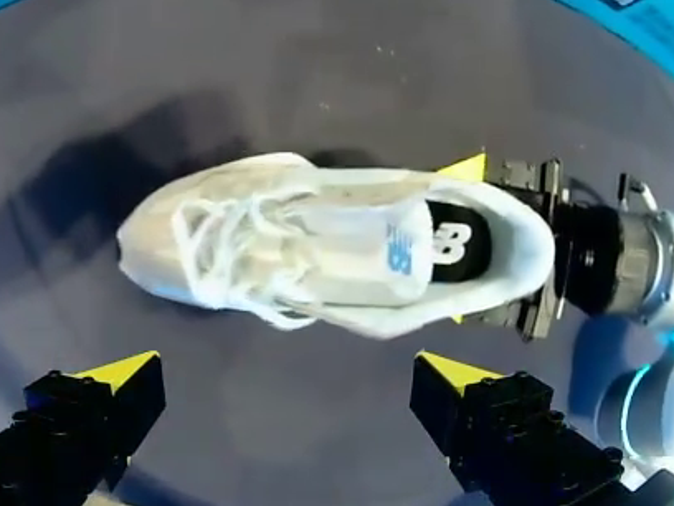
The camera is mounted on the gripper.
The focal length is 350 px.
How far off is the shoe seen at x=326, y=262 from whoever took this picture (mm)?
Approximately 187 mm
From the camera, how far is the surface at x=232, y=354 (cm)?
Approximately 28 cm
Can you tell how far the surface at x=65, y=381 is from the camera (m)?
Approximately 0.07 m
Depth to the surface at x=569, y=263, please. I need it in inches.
Approximately 8 in
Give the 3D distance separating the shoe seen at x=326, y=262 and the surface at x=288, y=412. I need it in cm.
Approximately 19 cm
